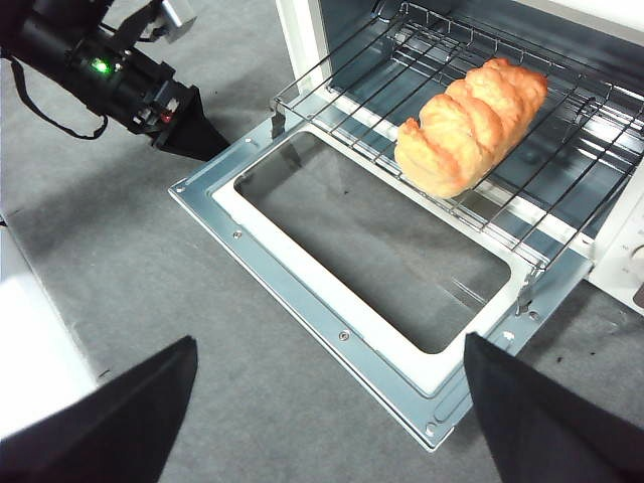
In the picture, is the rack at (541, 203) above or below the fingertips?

In the picture, the rack at (541, 203) is above the fingertips.

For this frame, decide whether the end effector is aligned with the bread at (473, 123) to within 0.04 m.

No

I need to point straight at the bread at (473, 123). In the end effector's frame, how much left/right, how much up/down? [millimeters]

Move the gripper 87 mm right and 38 mm up.

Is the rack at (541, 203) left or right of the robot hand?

Going by the photo, right.

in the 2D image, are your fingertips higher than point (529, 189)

No.

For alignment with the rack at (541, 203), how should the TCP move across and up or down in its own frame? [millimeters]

The in-plane displacement from the gripper axis to the rack at (541, 203) amounts to 156 mm right and 24 mm down.

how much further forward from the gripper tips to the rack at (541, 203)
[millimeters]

218 mm forward.

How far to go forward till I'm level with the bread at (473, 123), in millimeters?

180 mm or so.

